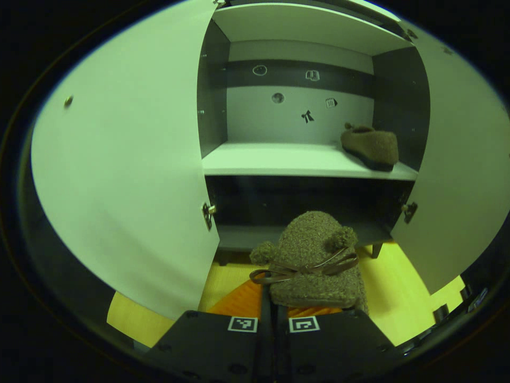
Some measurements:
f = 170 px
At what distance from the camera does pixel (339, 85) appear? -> 39.5 centimetres
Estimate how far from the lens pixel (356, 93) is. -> 40.0 centimetres
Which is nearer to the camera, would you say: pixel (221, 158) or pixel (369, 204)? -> pixel (221, 158)
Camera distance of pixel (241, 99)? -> 45.2 centimetres
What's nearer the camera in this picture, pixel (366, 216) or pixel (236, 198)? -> pixel (366, 216)
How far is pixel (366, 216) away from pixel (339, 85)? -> 48.1 centimetres
